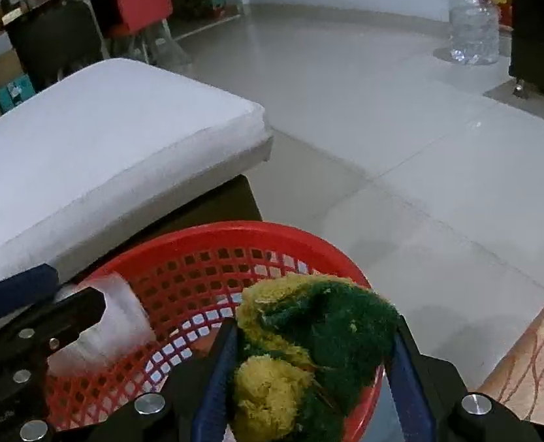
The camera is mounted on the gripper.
(1) Is the point at column 521, row 248 less than 390 millimetres from the camera?
A) Yes B) No
Solution: B
(2) When you look at this picture and think about how far things are from the camera, which would you say is nearer, the point at column 394, row 187 or the point at column 66, row 268?
A) the point at column 66, row 268 B) the point at column 394, row 187
Solution: A
(3) How far into the scene is the point at column 248, row 269, counting from the camera?
A) 280 millimetres B) 582 millimetres C) 1207 millimetres D) 2506 millimetres
Solution: A
(4) Does the camera see the point at column 10, row 17 from a shorter distance than the point at column 160, row 262?
A) Yes B) No
Solution: B
